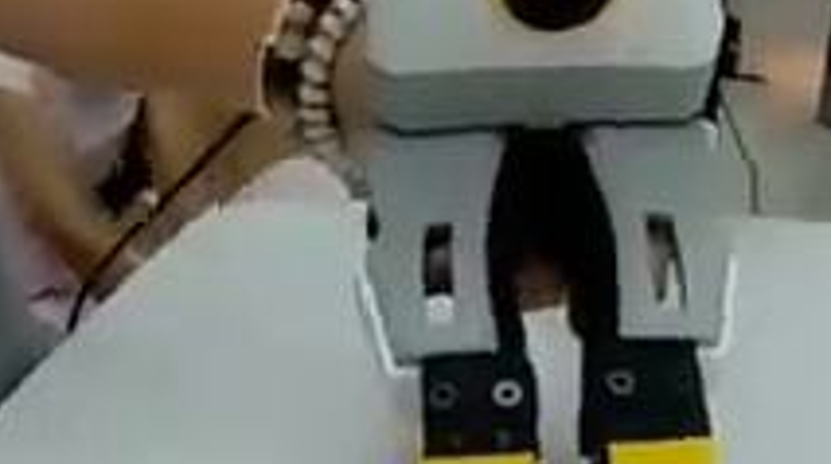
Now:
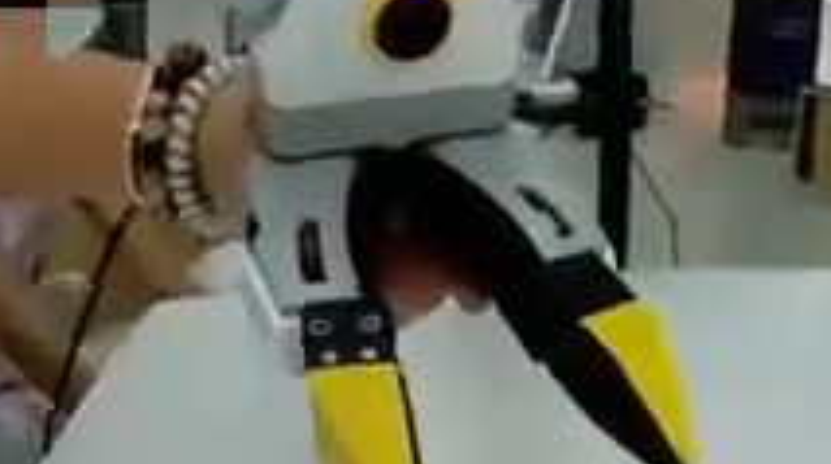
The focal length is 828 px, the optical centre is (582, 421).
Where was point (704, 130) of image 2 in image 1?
[798, 108]
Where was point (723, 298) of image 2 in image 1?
[803, 258]
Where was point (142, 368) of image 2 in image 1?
[183, 268]
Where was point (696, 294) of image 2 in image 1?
[775, 251]
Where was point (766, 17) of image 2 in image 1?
out of view
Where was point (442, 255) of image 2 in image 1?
moved
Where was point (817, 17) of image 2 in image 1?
out of view
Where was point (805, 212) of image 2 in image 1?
out of view
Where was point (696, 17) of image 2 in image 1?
out of view
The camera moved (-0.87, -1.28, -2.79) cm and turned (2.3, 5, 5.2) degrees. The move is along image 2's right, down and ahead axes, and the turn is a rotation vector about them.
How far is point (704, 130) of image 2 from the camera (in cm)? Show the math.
In image 1: (798, 108)
Lens distortion: too large to triangulate
Depth ~ 556.2 cm
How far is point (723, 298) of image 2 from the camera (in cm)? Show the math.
In image 1: (803, 258)
Lens distortion: too large to triangulate
Depth ~ 64.0 cm
